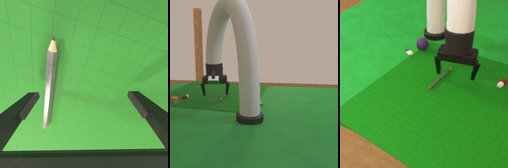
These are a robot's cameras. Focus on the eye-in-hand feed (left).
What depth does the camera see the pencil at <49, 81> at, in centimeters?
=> Roughly 8.2 centimeters from the viewpoint.
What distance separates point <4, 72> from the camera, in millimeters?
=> It's about 86 millimeters away.
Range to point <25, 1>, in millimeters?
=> I'd estimate 58 millimeters.
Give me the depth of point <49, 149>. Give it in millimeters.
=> Roughly 176 millimeters.
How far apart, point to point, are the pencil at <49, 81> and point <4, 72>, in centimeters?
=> 4.7 centimeters
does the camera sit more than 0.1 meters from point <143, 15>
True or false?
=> false
